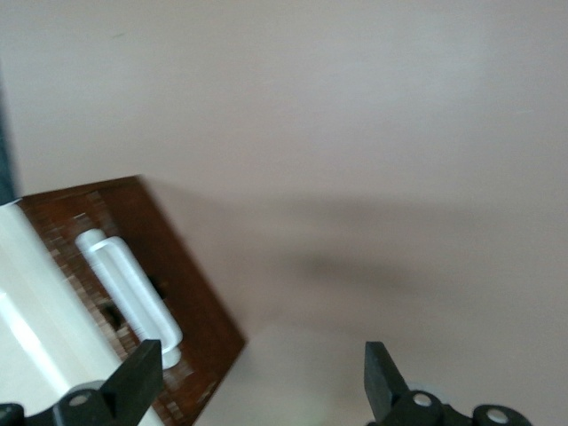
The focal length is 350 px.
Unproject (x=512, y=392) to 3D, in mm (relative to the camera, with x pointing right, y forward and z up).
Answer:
(342, 518, -264)

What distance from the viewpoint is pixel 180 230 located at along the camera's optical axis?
1.971ft

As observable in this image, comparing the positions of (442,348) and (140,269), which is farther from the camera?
(442,348)

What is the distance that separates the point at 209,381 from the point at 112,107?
46.1cm

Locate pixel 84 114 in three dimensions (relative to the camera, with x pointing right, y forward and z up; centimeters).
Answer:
(-34.6, 58.7, 17.7)

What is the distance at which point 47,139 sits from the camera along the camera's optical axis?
0.63m

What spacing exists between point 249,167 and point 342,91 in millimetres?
175

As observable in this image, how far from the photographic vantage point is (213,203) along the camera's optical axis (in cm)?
56.9

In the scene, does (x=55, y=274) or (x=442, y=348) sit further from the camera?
(x=442, y=348)

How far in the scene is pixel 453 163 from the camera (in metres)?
0.45

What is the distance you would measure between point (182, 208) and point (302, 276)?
0.23 meters

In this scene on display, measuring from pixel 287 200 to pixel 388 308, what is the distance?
0.757ft

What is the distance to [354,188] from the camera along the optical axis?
19.65 inches

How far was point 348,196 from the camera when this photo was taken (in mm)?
505

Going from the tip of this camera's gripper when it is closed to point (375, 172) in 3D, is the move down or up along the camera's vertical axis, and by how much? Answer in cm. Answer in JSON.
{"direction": "up", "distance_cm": 11.6}

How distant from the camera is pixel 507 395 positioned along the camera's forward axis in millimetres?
522

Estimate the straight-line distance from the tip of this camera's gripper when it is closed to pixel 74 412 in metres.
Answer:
0.08

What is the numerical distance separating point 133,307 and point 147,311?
0.02 metres

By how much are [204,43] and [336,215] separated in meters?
0.32

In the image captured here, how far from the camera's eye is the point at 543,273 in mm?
462

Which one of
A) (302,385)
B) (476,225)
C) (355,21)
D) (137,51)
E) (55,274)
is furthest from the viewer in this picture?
(302,385)

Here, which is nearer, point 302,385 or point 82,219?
point 82,219

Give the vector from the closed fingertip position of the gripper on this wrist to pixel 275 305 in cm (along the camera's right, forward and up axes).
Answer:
(-0.7, 43.0, -9.9)

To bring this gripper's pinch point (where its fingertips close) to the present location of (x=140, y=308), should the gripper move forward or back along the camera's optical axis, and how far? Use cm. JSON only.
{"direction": "forward", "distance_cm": 28.0}

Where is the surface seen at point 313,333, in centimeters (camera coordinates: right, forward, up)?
(4.6, 58.7, -19.7)

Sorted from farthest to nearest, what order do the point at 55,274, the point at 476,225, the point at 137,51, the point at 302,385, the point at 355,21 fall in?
the point at 302,385, the point at 137,51, the point at 476,225, the point at 355,21, the point at 55,274

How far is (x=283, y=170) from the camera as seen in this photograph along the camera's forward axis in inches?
20.46
